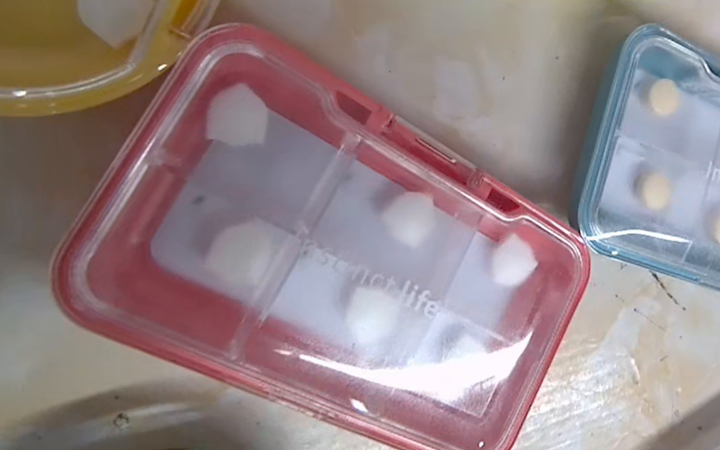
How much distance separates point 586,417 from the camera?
0.652ft

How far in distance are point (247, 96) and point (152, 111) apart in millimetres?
19

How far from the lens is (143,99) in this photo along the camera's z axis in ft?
0.545

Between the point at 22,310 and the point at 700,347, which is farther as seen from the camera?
the point at 700,347

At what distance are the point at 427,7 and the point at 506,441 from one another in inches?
4.52

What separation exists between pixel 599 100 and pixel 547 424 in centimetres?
9.7

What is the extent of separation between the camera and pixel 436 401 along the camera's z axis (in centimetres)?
16.7

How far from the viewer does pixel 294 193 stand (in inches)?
6.27

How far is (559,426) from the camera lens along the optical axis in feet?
0.646

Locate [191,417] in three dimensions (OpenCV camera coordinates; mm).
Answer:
(-37, 43, 177)

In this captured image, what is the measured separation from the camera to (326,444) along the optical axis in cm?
18.4

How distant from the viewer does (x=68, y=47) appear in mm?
154

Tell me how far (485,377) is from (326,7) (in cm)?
10.1

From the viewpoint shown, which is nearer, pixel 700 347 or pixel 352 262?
pixel 352 262

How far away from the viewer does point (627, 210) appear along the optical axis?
0.561ft

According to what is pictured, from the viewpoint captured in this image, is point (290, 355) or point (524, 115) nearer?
point (290, 355)

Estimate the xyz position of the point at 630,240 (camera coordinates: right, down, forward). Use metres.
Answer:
(0.079, 0.005, 0.172)
